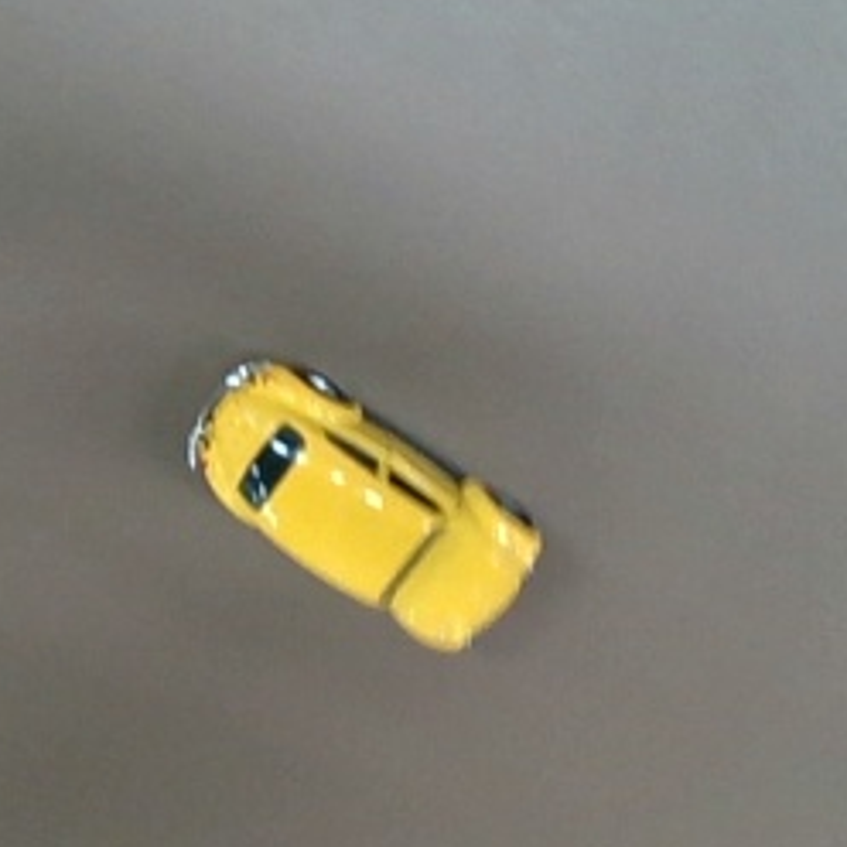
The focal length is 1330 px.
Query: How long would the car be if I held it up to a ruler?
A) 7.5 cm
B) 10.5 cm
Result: B
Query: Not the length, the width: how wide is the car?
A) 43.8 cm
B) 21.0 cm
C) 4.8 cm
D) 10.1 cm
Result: C
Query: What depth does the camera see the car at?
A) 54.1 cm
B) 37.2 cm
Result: B
